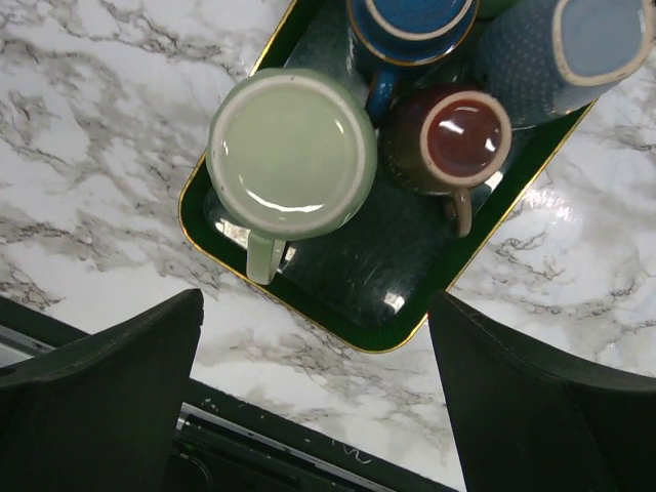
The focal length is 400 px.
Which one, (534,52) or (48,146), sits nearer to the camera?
(534,52)

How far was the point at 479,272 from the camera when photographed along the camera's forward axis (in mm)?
289

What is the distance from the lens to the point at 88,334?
1.023 feet

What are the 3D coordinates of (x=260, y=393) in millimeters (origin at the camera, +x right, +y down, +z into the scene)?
(-55, 113, 318)

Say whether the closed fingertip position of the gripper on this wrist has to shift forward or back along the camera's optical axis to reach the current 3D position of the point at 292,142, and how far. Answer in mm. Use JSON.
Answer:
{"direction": "forward", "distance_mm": 35}

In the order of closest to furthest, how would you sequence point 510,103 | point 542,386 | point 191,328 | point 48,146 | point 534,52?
point 542,386, point 191,328, point 534,52, point 510,103, point 48,146

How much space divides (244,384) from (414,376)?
0.438ft

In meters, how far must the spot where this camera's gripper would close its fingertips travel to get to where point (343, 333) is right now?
0.140

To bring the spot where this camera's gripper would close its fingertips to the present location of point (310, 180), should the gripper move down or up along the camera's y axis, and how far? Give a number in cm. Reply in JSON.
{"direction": "up", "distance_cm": 5.1}

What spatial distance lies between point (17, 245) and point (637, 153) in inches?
17.55

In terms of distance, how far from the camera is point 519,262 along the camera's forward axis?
0.287m

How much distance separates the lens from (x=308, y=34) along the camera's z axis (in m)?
0.255

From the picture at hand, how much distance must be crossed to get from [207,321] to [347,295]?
4.30 inches

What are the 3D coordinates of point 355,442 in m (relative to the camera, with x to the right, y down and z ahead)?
(0.020, 0.156, 0.325)

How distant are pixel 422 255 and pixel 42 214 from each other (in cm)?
27.8

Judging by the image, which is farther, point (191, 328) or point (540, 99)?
point (540, 99)

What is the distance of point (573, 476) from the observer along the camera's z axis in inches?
2.57

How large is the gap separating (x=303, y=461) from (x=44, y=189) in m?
0.290

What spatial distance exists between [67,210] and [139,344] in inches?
9.49

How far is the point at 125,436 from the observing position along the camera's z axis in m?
0.096

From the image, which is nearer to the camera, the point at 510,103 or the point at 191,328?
the point at 191,328

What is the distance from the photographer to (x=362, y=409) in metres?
0.318

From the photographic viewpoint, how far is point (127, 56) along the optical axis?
0.264 meters

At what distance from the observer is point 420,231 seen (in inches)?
11.09

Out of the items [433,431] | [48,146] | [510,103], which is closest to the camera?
[510,103]

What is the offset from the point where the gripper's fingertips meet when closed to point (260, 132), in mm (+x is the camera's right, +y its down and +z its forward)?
(-26, -73, 34)

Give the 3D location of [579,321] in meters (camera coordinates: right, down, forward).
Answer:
(0.185, 0.052, 0.295)
